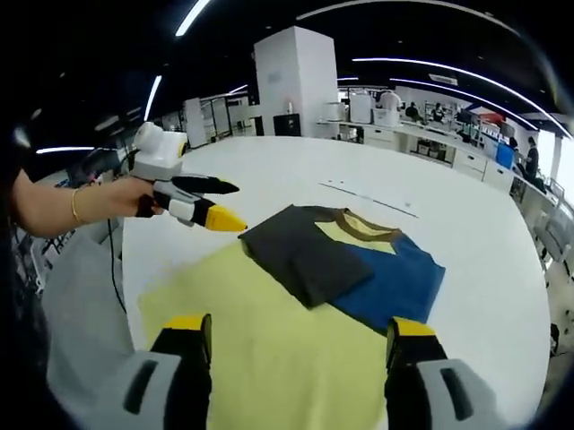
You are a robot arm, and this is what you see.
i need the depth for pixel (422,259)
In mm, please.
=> 260 millimeters
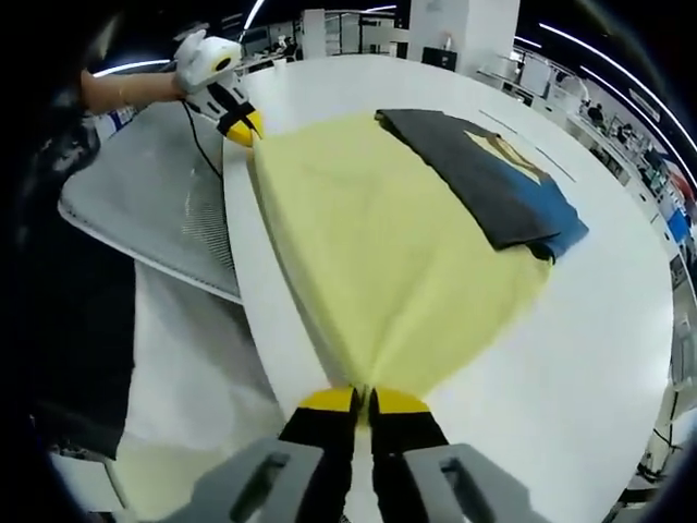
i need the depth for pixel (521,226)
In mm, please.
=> 188 millimeters
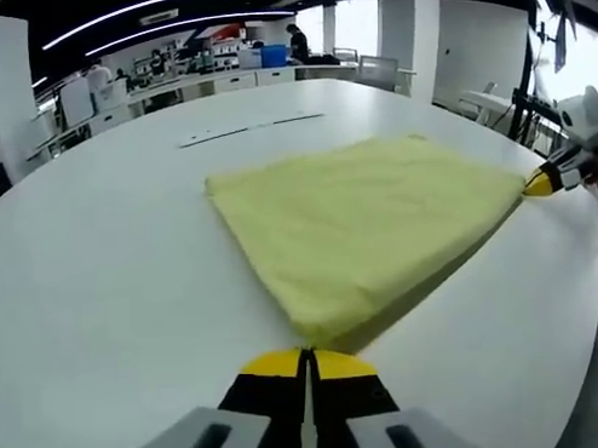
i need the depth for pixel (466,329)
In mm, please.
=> 131 millimeters
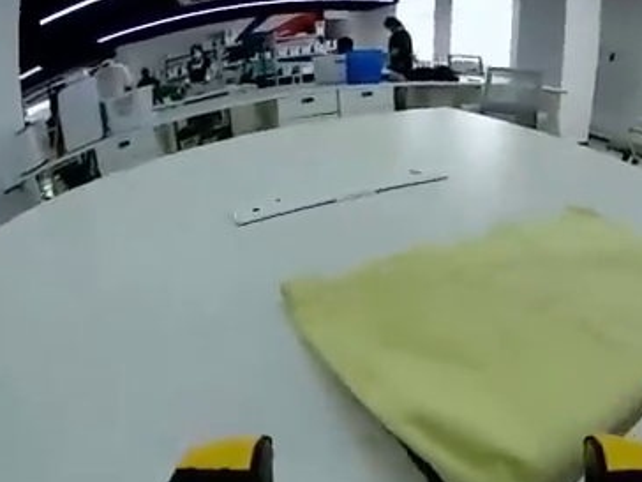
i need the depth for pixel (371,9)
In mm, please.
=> 5786 millimeters
